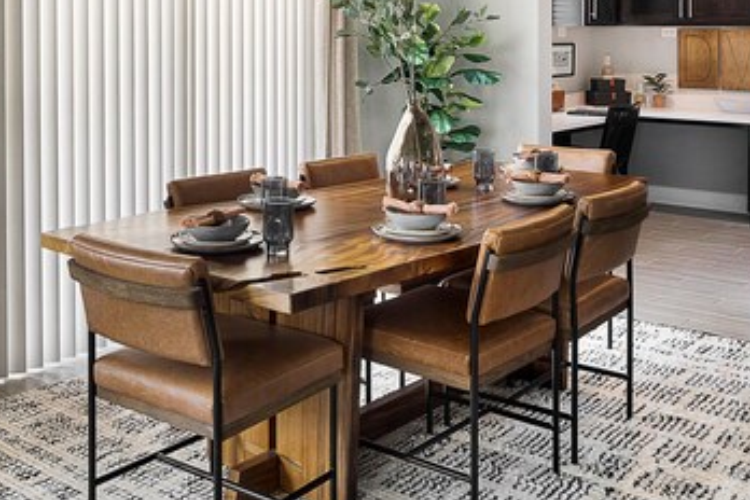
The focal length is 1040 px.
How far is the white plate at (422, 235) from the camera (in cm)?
305.3
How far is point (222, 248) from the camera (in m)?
2.840
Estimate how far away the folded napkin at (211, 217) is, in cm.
286.0
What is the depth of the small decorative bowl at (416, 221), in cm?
306.8
